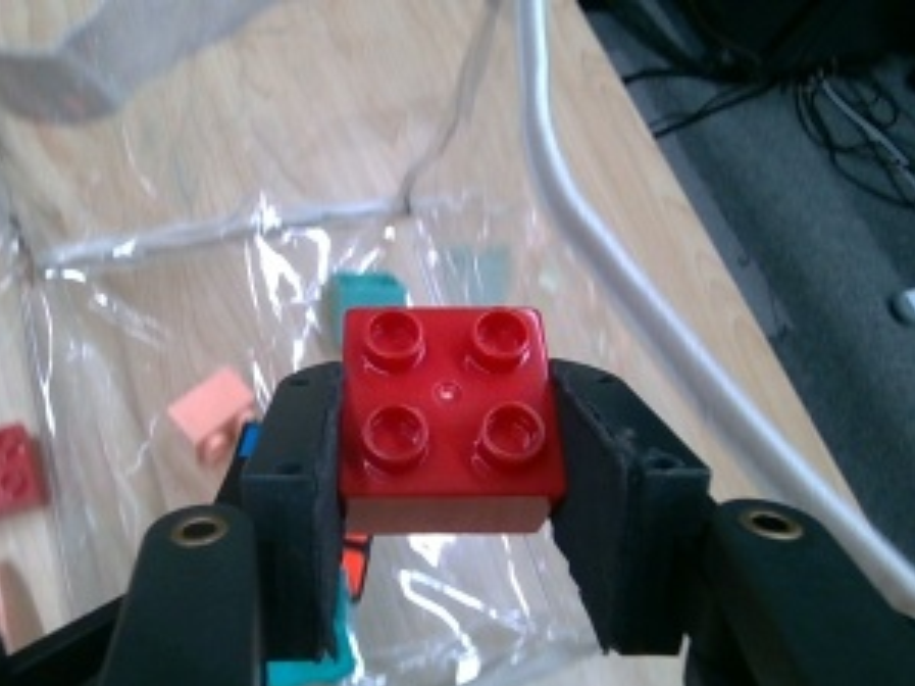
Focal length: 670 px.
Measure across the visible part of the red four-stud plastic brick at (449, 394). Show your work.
Physical size ≈ 3.5 cm
Edges: (447, 308), (454, 532)
Size in the image = √((454 − 447)² + (532 − 308)²) = 224 px
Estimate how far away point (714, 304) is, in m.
0.398
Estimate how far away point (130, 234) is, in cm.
31.9
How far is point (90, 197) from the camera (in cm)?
32.6
